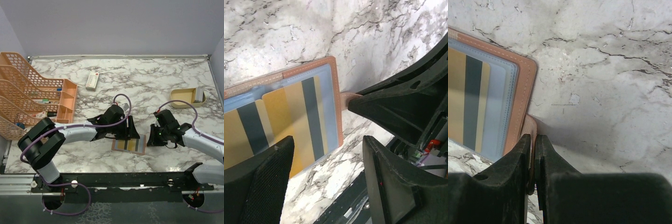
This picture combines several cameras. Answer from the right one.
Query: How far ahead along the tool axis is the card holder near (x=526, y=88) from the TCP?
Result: Along the gripper's pointing direction, the card holder near (x=526, y=88) lies ahead of the fingertips by 2.0 centimeters.
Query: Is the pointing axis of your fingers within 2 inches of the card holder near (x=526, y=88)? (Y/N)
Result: Y
